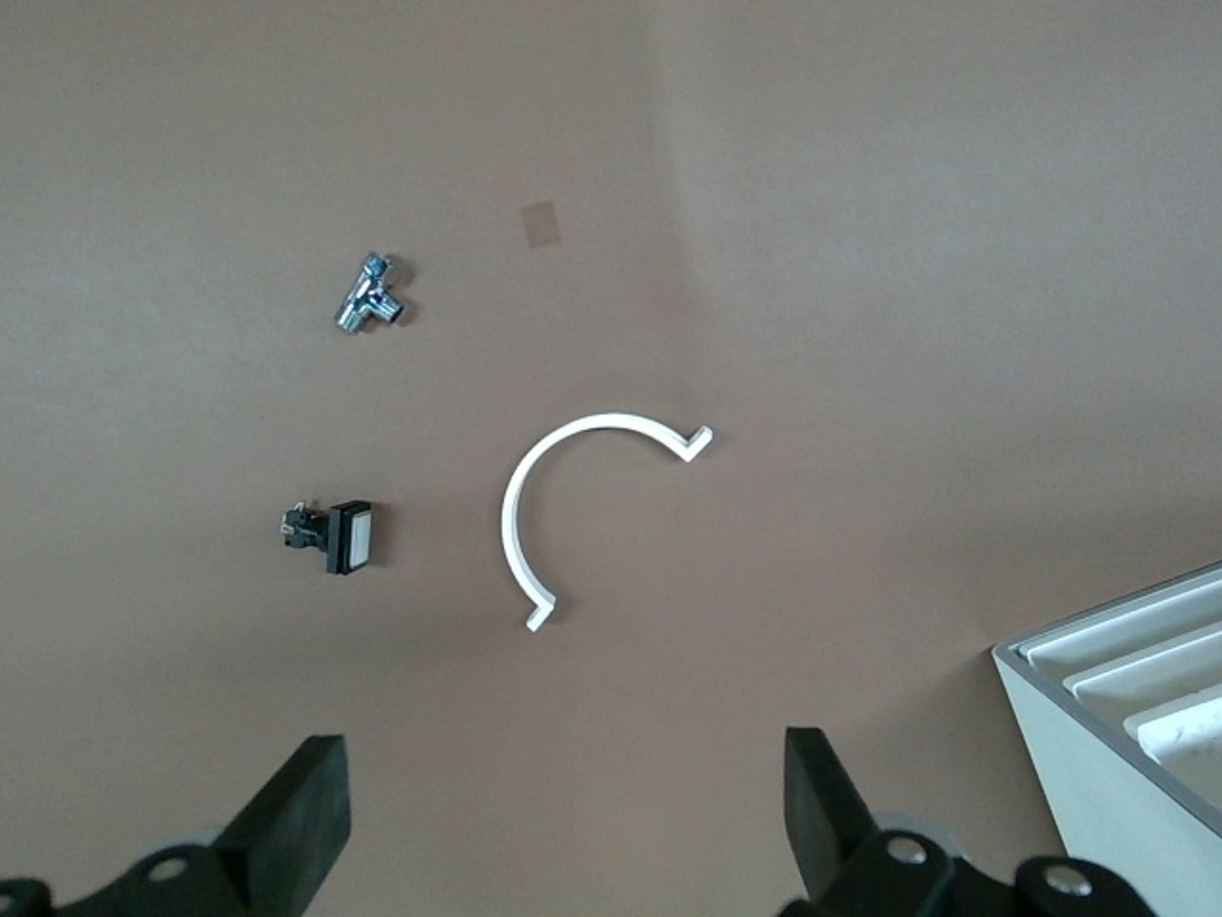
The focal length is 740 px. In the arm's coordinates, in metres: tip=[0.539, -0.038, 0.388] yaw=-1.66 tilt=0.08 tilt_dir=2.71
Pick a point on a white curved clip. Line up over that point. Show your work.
White curved clip: at (600, 421)
Where the gripper would land: (617, 464)
Gap right in the image: about -0.011 m
Gap up in the image: about 0.033 m
Image right, in the arm's axes = (cos(yaw), sin(yaw)) = (cos(-1.66), sin(-1.66)) = (-0.089, -0.996)
Image up, in the arm's axes = (-sin(yaw), cos(yaw)) = (0.996, -0.089)
Move = gap right * image right + gap up * image up = -0.011 * (-0.089, -0.996) + 0.033 * (0.996, -0.089) = (0.034, 0.008) m
New position = tip + move = (0.539, -0.038) + (0.034, 0.008) = (0.573, -0.030) m
Distance to move = sqrt(0.034^2 + 0.008^2) = 0.035 m
Already lined up (within 0.02 m)? 0.035 >= 0.02, so no
